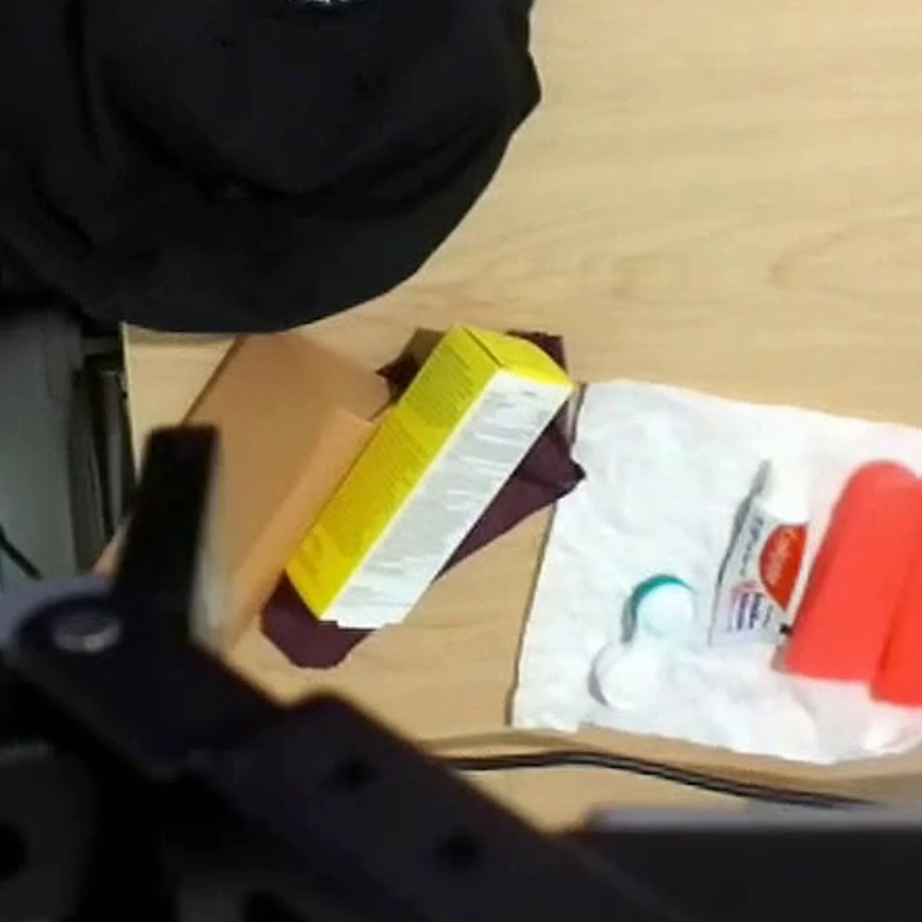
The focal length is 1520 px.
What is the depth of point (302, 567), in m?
0.627
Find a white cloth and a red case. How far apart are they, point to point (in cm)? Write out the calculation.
White cloth: at (661, 478), depth ≈ 67.1 cm
Red case: at (891, 582), depth ≈ 69.1 cm
Difference across the image ≈ 11.9 cm
Depth difference = 69.1 - 67.1 = 2.0 cm
Total distance = √(difference across the image² + depth difference²) = √(11.9² + 2.0²) = 12.1 cm
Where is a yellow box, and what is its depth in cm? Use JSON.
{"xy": [426, 478], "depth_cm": 59.3}
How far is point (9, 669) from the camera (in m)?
0.112
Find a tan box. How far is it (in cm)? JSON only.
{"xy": [291, 428], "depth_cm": 59.2}
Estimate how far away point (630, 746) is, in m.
0.723
